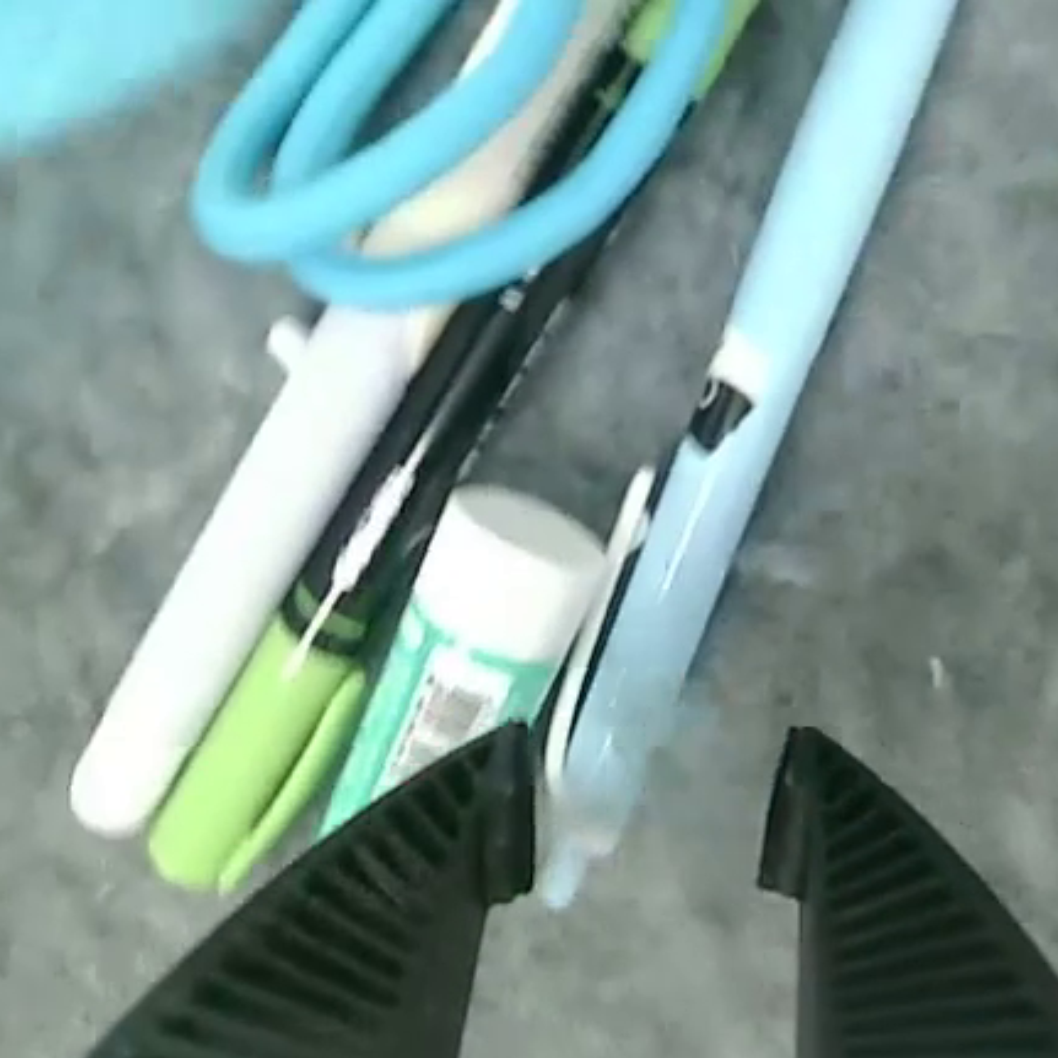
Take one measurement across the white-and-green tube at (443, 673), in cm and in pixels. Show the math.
True size ~ 1.9 cm
Edges: (387, 650), (535, 711)
Size in pixels = sqrt((535 - 387)**2 + (711 - 650)**2) = 160 px
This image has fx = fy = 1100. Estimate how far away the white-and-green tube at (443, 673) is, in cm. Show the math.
Distance = focal length * true size / size in pixels = 1100 * 1.9 / 160 = 13.1 cm
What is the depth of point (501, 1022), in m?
0.162
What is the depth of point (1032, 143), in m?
0.122
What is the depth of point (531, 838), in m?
0.121
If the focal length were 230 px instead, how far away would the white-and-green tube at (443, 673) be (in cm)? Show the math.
Distance = focal length * true size / size in pixels = 230 * 1.9 / 160 = 2.7 cm
